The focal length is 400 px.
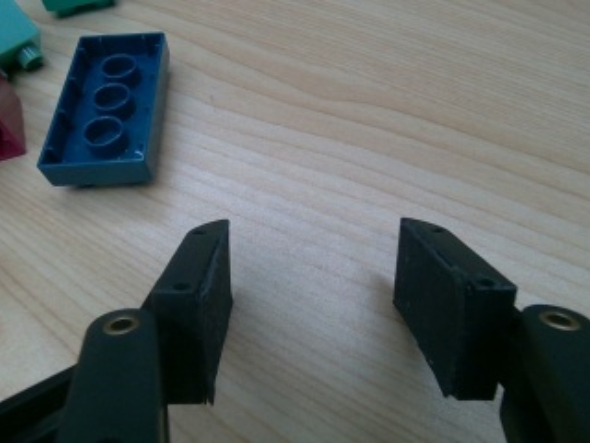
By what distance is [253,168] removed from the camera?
0.435 feet

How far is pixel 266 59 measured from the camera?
0.163m

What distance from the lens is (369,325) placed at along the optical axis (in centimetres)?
10.6

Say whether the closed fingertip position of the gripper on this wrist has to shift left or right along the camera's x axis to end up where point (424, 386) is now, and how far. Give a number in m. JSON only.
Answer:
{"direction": "right", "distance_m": 0.027}

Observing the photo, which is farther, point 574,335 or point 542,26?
point 542,26

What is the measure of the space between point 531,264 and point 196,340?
0.099 meters

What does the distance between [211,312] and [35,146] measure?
0.350ft

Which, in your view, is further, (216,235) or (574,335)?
(216,235)

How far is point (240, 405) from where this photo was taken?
95mm

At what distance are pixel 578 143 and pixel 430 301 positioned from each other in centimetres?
10.5

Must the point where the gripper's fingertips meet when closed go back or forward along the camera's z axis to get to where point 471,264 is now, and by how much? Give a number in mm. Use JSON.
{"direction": "back", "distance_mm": 40}

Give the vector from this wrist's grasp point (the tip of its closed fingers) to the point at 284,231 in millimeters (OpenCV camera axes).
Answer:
(-8, -4, 8)

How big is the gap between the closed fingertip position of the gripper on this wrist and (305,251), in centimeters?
0.5

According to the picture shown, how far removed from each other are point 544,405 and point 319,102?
0.120 metres

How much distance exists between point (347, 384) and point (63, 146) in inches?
4.35

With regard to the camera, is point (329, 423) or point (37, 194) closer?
point (329, 423)

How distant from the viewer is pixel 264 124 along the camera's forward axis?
143 millimetres

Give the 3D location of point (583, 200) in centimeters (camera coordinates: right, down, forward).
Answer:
(9.1, -0.7, 12.9)

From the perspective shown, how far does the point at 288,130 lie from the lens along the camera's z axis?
0.142 meters

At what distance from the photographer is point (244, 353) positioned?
101 millimetres

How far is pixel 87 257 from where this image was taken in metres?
0.114

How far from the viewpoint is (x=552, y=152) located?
5.49 inches

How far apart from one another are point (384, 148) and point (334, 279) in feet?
0.173

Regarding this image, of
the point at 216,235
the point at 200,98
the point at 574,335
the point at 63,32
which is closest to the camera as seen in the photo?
the point at 574,335

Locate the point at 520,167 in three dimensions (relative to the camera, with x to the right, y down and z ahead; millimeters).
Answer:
(75, -18, 136)

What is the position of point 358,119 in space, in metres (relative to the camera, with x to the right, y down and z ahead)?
(0.023, -0.037, 0.146)

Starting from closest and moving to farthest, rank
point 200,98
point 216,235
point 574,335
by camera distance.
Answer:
point 574,335 < point 216,235 < point 200,98
